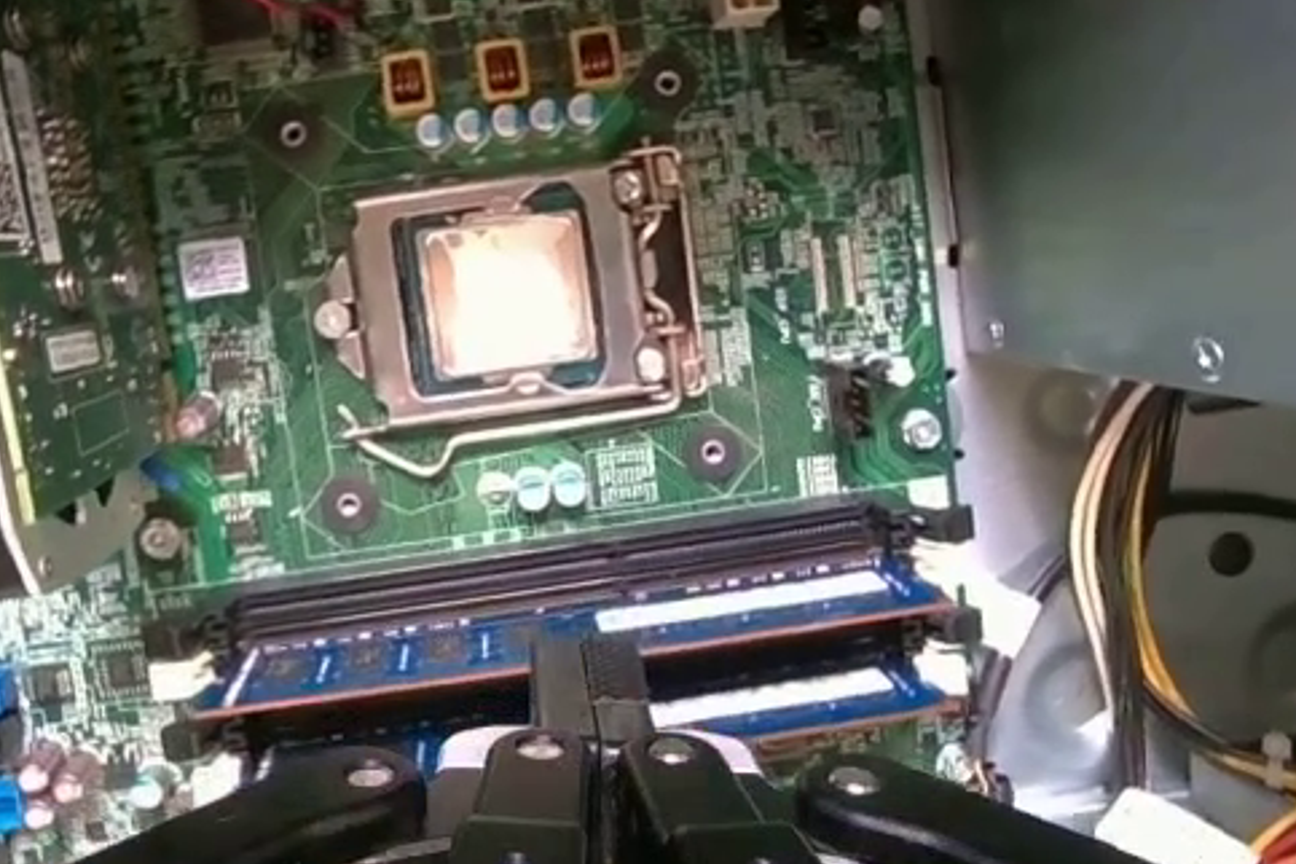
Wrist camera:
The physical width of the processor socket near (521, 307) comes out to 5 centimeters.
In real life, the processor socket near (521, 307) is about 7 centimeters long.
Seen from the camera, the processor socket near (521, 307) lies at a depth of 21 centimeters.
